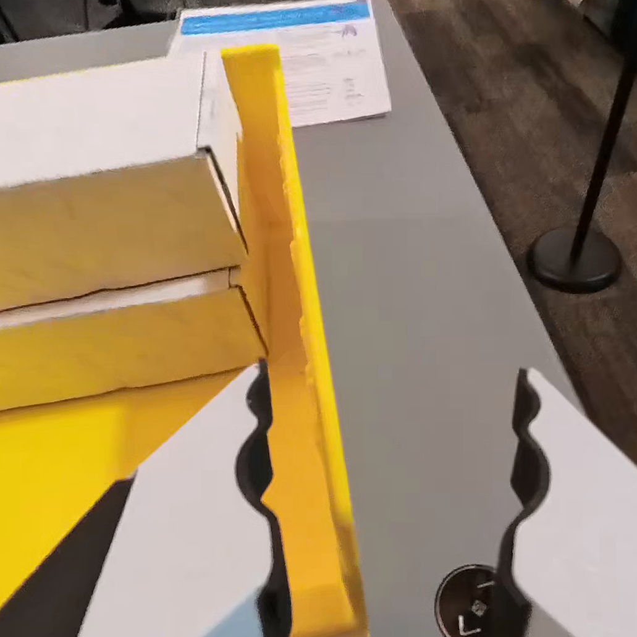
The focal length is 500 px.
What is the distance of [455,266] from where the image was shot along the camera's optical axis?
0.314 m

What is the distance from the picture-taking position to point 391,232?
348 mm

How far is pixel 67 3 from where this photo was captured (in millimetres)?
3313

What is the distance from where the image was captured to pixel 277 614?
0.229 feet

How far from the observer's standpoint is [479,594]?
0.177 metres

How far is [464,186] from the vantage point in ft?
1.213

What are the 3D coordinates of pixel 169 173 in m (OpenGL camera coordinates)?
(-0.056, 0.054, -0.226)

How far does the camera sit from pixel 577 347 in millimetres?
1104

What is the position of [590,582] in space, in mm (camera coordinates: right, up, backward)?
(39, -38, -60)

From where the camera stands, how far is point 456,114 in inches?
75.52

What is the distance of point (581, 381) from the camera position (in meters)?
1.034

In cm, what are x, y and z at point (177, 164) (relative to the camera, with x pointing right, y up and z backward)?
(-5.2, 5.7, -22.3)
